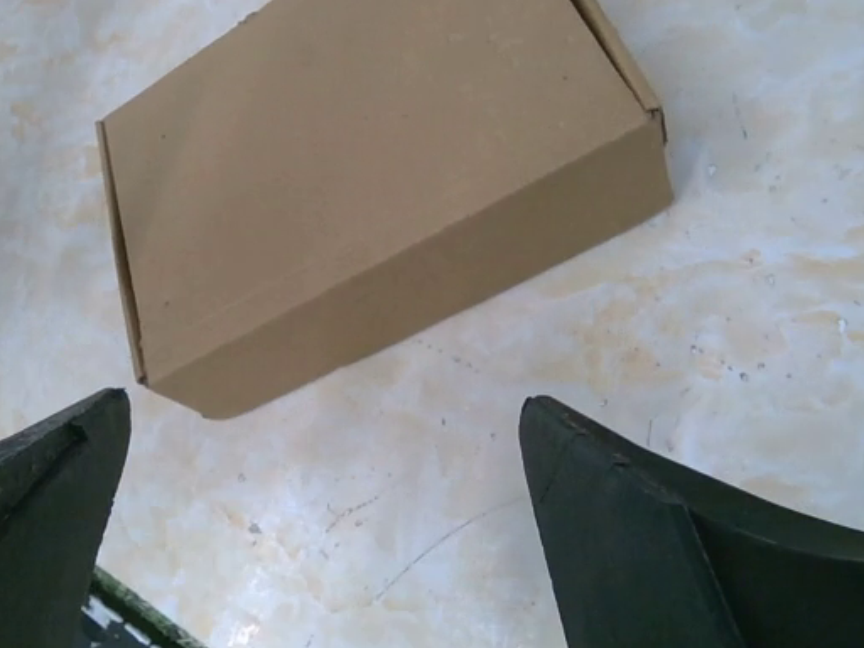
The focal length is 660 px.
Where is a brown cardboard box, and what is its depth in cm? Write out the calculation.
Pixel: (432, 122)
Endpoints: (118, 264), (608, 24)
Span in the image = √((608 - 118)² + (264 - 24)²) = 546 px
True span ≈ 26.0 cm
Depth = focal length × true span / span in the image = 660 × 26.0 / 546 = 31.4 cm
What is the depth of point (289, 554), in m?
0.33
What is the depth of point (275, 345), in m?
0.32
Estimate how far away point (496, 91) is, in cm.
28.0
